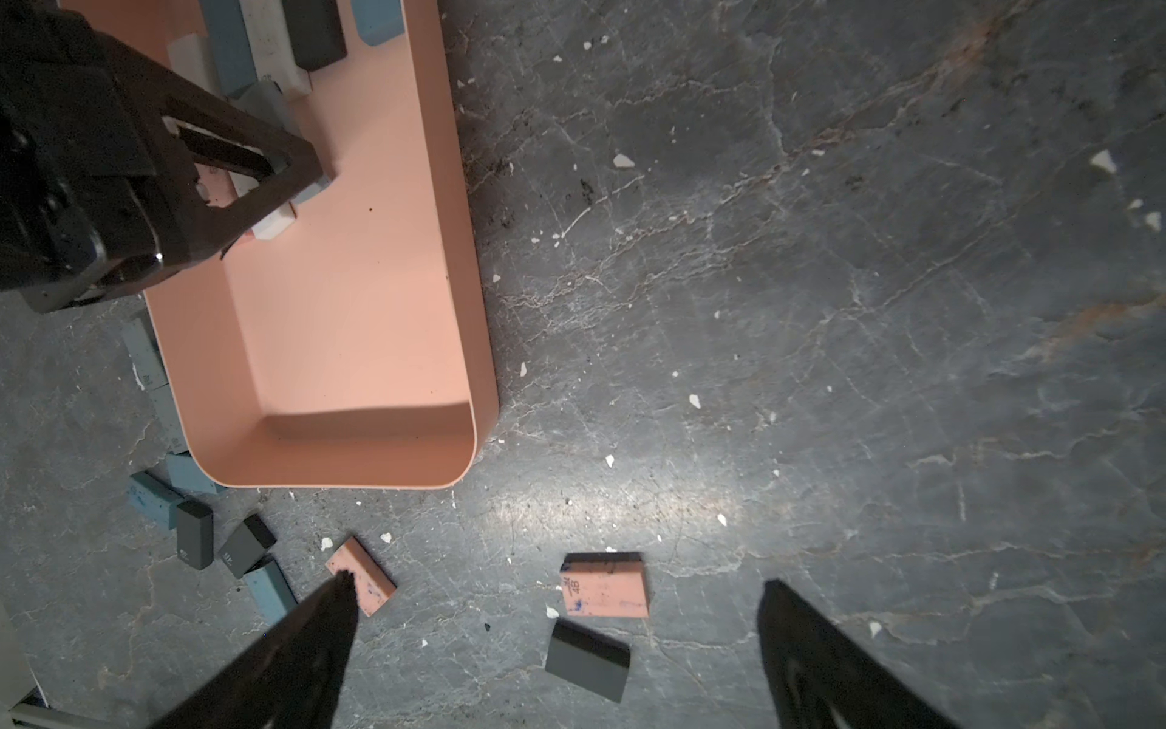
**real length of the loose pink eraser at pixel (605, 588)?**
4.6cm

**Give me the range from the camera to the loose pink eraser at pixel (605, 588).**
21.4cm

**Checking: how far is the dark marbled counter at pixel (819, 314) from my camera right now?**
17.3cm

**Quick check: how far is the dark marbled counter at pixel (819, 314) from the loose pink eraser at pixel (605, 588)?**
16.1cm

